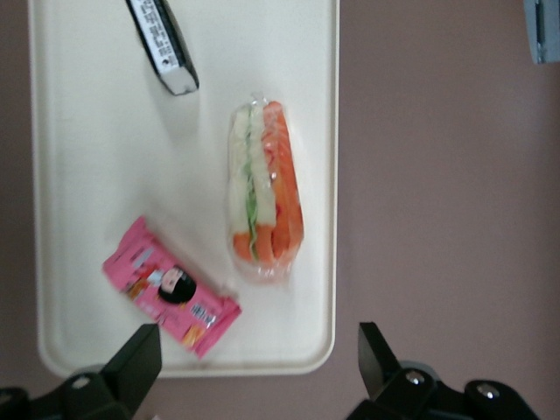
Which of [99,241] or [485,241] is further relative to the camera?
[485,241]

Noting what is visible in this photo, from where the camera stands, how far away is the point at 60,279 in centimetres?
30.5

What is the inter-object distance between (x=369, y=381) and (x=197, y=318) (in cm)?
19.3

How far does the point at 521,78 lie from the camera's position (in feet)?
1.07

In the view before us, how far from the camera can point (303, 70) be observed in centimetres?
31.1

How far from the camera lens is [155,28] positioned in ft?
0.81

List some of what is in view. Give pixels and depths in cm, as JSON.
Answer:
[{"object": "tray", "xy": [97, 157], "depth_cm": 30.2}, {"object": "pink snack pack", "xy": [171, 297], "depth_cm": 27.8}, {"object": "black packet", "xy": [164, 39], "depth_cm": 24.8}]

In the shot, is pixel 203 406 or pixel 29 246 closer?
pixel 29 246

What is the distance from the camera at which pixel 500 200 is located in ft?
1.09

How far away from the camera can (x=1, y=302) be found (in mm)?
303

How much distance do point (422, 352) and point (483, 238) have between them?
0.423ft

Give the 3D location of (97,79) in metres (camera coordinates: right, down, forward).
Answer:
(-0.167, -0.118, 0.299)

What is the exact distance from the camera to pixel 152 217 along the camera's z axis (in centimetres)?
30.8

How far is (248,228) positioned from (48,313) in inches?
9.05

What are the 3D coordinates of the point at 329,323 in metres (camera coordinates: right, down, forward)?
(0.044, 0.109, 0.324)

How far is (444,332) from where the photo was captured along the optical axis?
33.6cm

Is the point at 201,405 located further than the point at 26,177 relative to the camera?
Yes

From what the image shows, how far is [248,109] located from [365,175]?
124 mm
